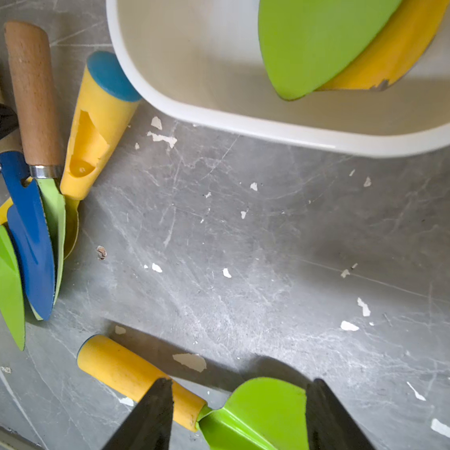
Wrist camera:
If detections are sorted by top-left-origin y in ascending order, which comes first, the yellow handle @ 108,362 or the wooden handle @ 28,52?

the wooden handle

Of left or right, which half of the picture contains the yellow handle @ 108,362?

left

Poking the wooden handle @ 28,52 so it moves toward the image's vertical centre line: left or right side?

left

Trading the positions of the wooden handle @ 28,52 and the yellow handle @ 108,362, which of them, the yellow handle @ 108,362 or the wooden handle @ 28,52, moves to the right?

the wooden handle

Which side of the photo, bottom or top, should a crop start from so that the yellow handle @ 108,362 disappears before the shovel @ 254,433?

top

